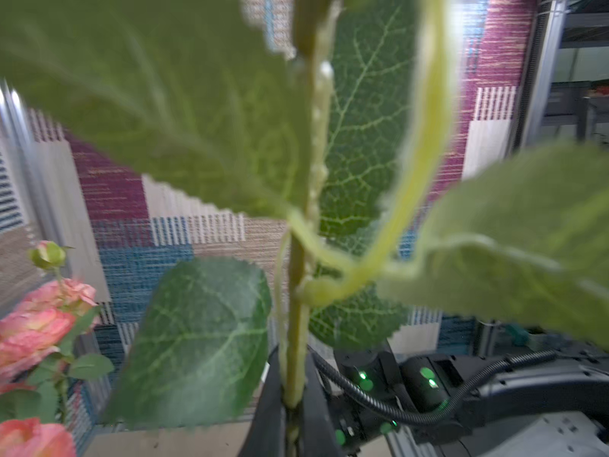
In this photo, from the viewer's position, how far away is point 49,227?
0.51 meters

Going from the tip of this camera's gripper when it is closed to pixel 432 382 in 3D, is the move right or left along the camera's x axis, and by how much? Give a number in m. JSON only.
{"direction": "right", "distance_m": 0.156}

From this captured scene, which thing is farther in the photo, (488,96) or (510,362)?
(488,96)

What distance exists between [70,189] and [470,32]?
851 mm

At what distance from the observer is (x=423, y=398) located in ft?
1.01

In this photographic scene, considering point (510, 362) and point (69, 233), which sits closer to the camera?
point (510, 362)

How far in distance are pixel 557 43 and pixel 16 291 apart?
3.720ft

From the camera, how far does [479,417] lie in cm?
31.0

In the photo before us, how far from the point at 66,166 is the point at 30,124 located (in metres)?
0.09

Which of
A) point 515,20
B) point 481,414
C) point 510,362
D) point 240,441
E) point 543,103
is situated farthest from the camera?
point 240,441

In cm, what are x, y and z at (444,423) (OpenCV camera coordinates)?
(15.4, 20.1, 29.5)

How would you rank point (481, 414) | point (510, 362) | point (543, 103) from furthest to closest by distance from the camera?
point (543, 103) → point (510, 362) → point (481, 414)

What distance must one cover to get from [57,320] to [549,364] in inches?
22.11

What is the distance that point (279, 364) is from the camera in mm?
80

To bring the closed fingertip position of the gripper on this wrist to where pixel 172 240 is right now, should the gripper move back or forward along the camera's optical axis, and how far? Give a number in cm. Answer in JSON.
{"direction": "forward", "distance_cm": 45.9}

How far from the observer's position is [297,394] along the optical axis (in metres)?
0.07

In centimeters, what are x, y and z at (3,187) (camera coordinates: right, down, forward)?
(-55.9, -7.1, 44.2)

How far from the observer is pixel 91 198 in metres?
0.51

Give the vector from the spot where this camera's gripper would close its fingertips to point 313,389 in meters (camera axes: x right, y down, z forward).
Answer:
(0.007, -0.004, -0.021)

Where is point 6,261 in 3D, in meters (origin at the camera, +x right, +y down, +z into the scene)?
(-0.559, 0.057, 0.450)

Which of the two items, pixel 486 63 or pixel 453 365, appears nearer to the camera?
pixel 453 365

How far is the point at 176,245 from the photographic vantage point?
0.56 m

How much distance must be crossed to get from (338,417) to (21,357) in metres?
0.33

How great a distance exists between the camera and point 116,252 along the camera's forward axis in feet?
1.82

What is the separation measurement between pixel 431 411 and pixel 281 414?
12.34 inches

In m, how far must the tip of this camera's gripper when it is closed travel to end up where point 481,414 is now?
0.34

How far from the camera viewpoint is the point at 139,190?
1.691 feet
